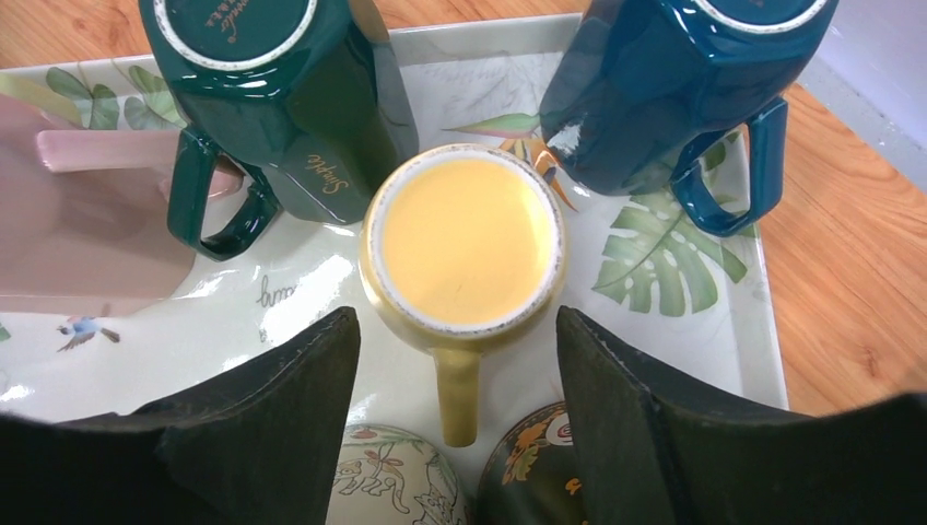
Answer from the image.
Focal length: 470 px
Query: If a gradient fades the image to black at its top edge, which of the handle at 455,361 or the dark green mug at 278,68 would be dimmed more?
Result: the dark green mug
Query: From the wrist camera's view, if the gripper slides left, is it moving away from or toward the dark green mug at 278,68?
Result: toward
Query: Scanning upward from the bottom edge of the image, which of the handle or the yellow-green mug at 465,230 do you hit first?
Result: the handle
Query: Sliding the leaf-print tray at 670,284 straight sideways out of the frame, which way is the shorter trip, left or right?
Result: right
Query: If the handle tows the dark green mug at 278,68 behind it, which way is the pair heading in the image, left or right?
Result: right
